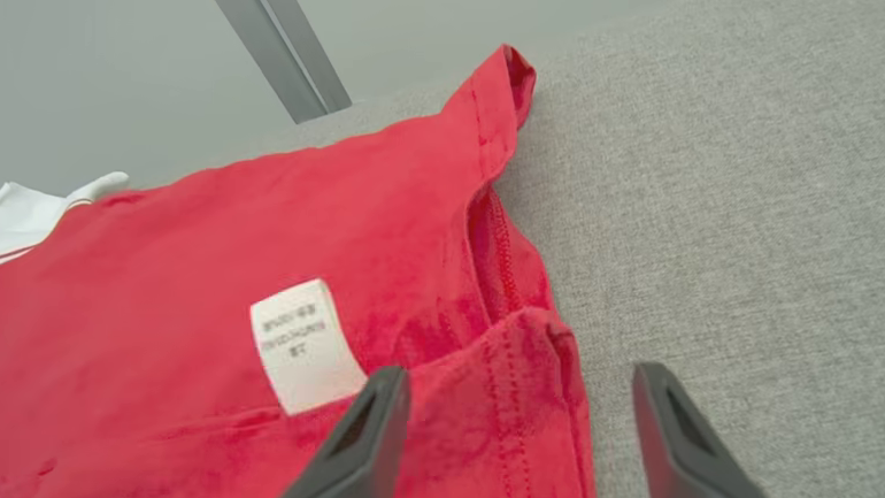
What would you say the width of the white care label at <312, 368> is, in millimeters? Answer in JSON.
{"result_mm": 23}

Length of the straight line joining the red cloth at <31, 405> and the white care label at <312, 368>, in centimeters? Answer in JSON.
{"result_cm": 14.7}

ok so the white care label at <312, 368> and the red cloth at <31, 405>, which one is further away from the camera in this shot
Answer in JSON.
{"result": "red cloth"}

